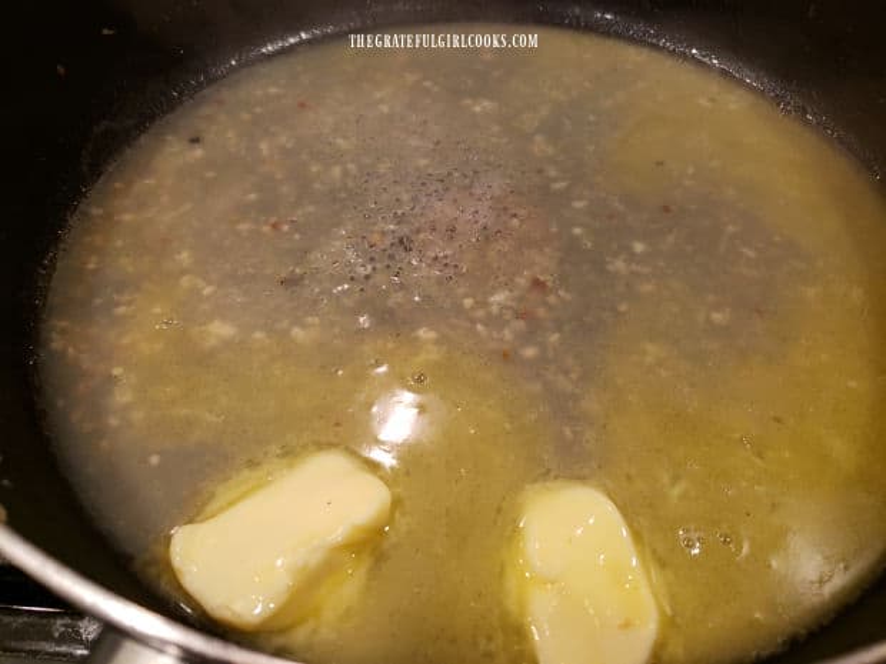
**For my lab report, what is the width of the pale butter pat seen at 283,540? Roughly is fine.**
Roughly 3cm

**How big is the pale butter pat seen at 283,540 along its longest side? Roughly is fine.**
Roughly 5cm

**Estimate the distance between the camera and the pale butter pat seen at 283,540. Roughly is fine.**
Roughly 26cm

